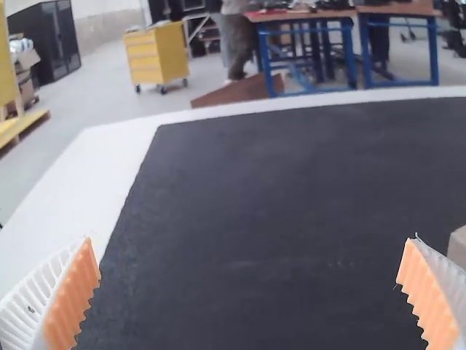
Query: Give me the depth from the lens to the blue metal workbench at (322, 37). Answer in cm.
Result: 425.3 centimetres
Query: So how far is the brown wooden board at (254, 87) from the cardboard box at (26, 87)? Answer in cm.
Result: 433.4 centimetres
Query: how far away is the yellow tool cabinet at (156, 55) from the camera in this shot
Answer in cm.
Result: 459.9 centimetres
